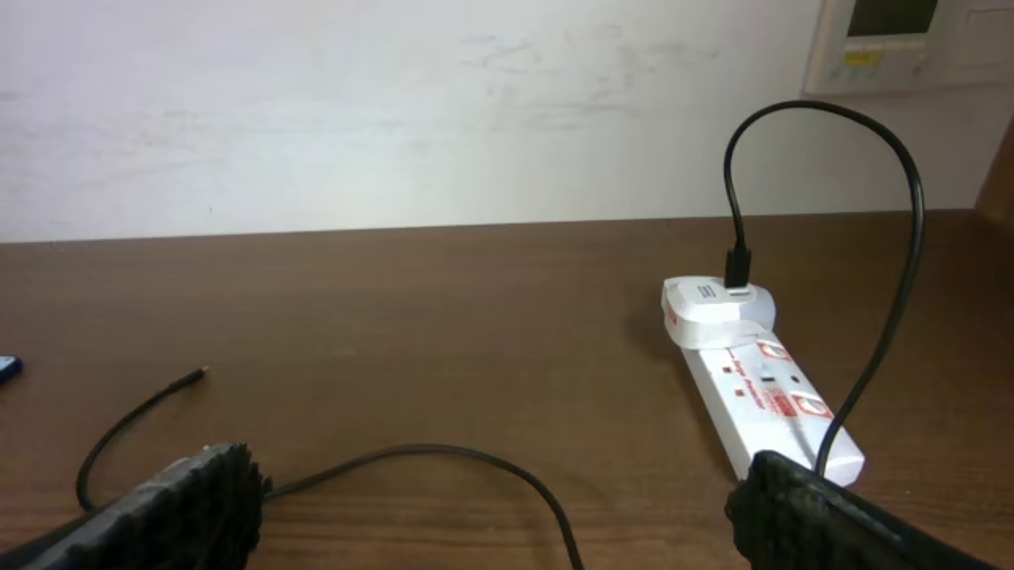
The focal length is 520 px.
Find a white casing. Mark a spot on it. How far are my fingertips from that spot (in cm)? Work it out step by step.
Where the fingertips would meet: at (501, 472), depth ≈ 9.5 cm
White casing: at (769, 412), depth ≈ 30.3 cm
Forward = object depth − fingertip depth = 30.3 − 9.5 = 20.8 cm
Right of the fingertips ≈ 15.8 cm
Down from the fingertips ≈ 4.2 cm
Total distance = √(forward² + right² + down²) = √(20.8² + 15.8² + 4.2²) = 26.5 cm
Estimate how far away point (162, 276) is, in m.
0.55
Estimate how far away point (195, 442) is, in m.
0.33
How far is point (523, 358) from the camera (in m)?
0.40
